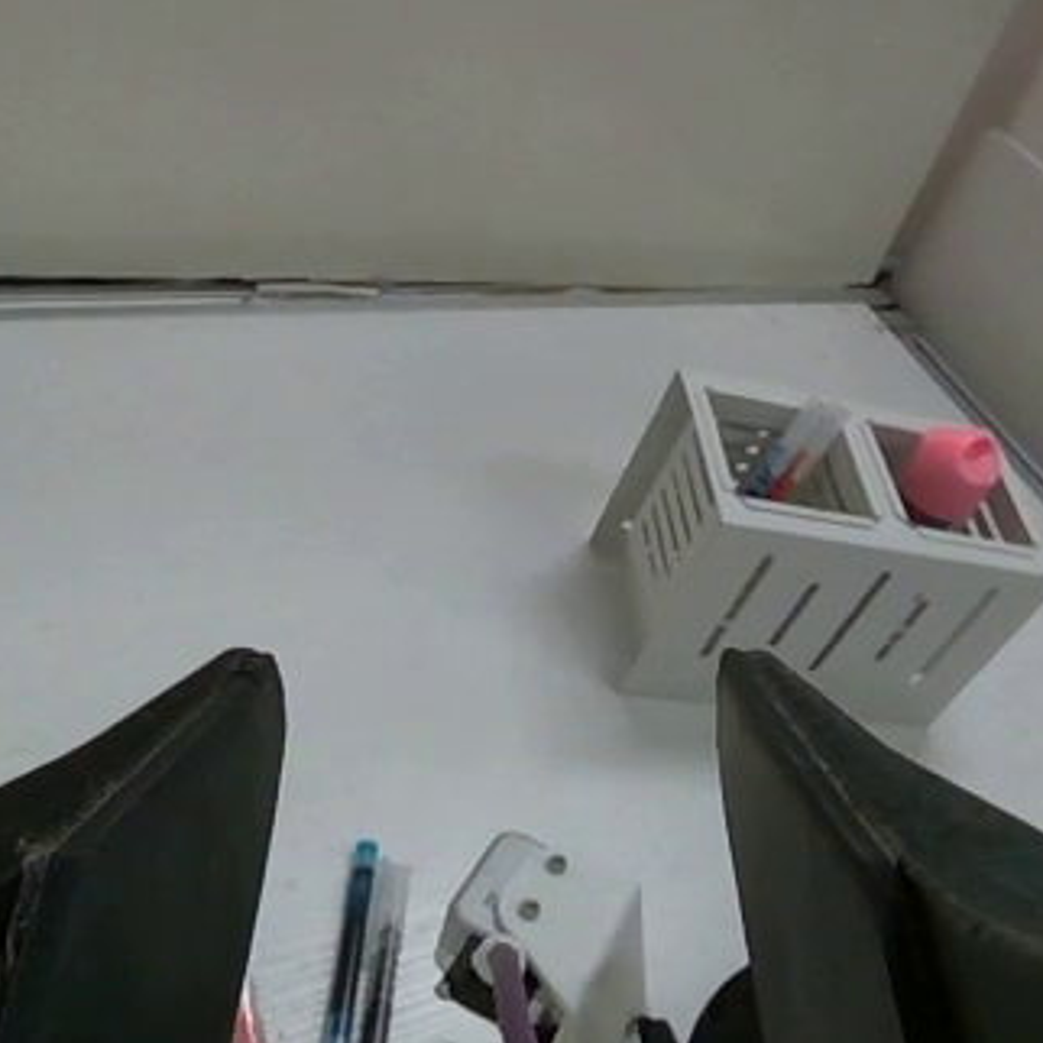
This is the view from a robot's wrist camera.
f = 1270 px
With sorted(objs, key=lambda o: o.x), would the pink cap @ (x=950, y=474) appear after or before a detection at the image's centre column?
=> after
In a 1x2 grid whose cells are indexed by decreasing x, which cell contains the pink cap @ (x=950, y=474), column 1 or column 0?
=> column 0
